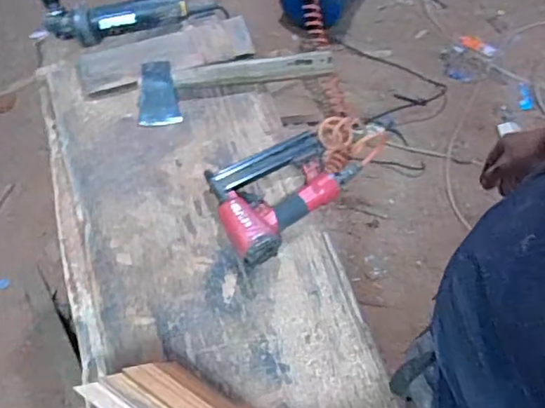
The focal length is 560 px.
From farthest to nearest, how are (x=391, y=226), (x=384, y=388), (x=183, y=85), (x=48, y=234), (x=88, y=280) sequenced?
1. (x=48, y=234)
2. (x=391, y=226)
3. (x=183, y=85)
4. (x=88, y=280)
5. (x=384, y=388)

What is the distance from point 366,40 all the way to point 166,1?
1.23 meters

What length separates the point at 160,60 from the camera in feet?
3.32

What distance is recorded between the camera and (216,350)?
2.670ft

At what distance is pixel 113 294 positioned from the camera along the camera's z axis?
856 millimetres

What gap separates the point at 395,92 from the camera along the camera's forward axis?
6.413 feet

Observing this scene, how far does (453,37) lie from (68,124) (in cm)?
168.9

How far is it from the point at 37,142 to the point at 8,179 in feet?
0.56

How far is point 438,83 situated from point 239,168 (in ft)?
4.37

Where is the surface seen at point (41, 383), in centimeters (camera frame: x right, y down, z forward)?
(-67.3, 52.4, 163.1)

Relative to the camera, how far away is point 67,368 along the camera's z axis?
5.412 ft

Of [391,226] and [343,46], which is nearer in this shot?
[391,226]

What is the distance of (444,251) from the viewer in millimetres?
1644

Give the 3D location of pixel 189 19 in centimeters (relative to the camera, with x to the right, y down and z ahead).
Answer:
(-16.4, -36.6, 111.4)

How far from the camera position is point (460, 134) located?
1847 millimetres

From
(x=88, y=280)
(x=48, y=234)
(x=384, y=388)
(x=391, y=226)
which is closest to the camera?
(x=384, y=388)

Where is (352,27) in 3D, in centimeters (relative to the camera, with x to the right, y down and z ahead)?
(31.1, -69.0, 219.1)

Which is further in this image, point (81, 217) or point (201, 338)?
point (81, 217)

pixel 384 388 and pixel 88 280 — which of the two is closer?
pixel 384 388

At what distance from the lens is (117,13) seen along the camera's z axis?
1.07 meters

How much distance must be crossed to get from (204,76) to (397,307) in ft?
2.91

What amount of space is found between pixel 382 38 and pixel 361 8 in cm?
20.0

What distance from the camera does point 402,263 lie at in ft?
5.27
